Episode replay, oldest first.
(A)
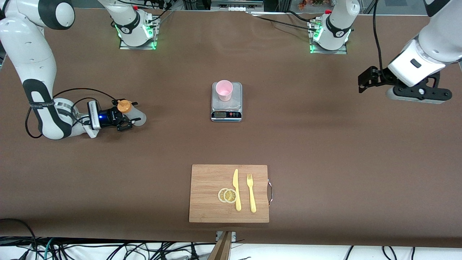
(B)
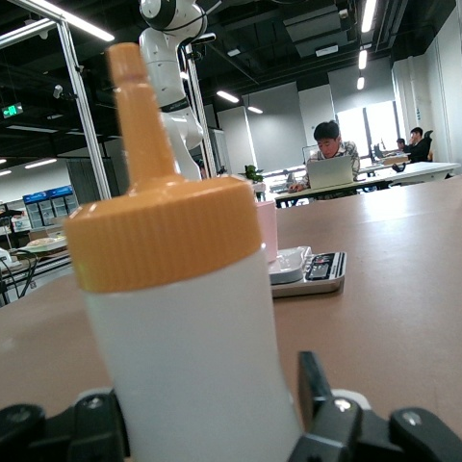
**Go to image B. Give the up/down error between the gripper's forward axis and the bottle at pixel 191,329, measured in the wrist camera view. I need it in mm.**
up by 44

